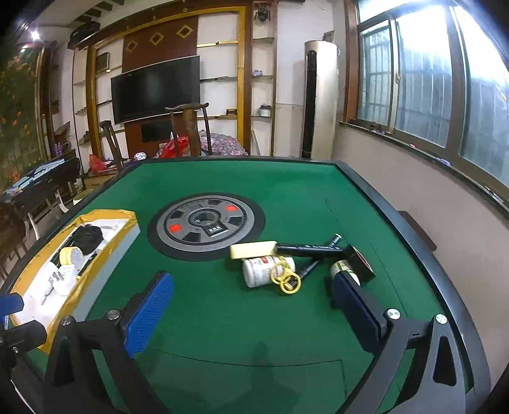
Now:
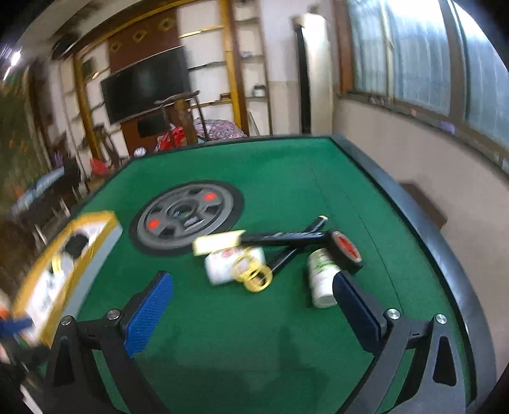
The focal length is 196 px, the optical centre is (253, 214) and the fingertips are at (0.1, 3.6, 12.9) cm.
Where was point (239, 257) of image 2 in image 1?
[275, 264]
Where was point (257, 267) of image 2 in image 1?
[289, 273]
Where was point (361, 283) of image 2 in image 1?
[370, 290]
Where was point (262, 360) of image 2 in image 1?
[298, 355]
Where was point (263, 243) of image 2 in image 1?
[292, 253]
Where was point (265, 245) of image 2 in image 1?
[294, 255]
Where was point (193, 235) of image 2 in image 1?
[219, 242]
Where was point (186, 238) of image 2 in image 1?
[212, 244]
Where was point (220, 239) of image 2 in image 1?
[256, 246]
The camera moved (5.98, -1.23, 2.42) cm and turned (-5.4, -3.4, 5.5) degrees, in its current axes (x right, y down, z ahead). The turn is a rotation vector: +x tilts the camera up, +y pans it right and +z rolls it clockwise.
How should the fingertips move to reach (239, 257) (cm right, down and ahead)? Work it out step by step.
Match in image 1: (275, 264)
Lens distortion: small
Without the rotation = (275, 264) rotated by (5.4, 3.4, -5.5) degrees = (290, 242)
Parallax in x = 290 - 239 = 51 px
Pixels from centre = 290 - 253 = 37 px
Depth = (focal length · move right - pixels from centre · move ahead) / parallax = (196 · 5.98 - 37 · 2.42) / 51 = (1172.08 - 89.54) / 51 = 1082.54 / 51 = 21.2 cm
Right of the camera = (x - centre x) · depth / focal length = (239 - 253) · 21.2 / 196 = -1.5 cm
Down from the camera = (y - centre y) · depth / focal length = (257 - 214) · 21.2 / 196 = 4.7 cm
Offset = (right, down, depth) - fingertips = (-1.5, 4.7, 21.2) - (0.1, 3.6, 12.9) = (-1.6, 1.1, 8.3) cm
If I closed now, would that point be between the fingertips? no
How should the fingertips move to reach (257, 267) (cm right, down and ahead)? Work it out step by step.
Match in image 1: (289, 273)
Lens distortion: small
Without the rotation = (289, 273) rotated by (5.4, 3.4, -5.5) degrees = (305, 250)
Parallax in x = 305 - 257 = 48 px
Pixels from centre = 305 - 253 = 52 px
Depth = (focal length · move right - pixels from centre · move ahead) / parallax = (196 · 5.98 - 52 · 2.42) / 48 = (1172.08 - 125.84) / 48 = 1046.24 / 48 = 21.8 cm
Right of the camera = (x - centre x) · depth / focal length = (257 - 253) · 21.8 / 196 = 0.4 cm
Down from the camera = (y - centre y) · depth / focal length = (267 - 214) · 21.8 / 196 = 5.9 cm
Offset = (right, down, depth) - fingertips = (0.4, 5.9, 21.8) - (0.1, 3.6, 12.9) = (0.3, 2.3, 8.9) cm
If I closed now, would that point be between the fingertips? no
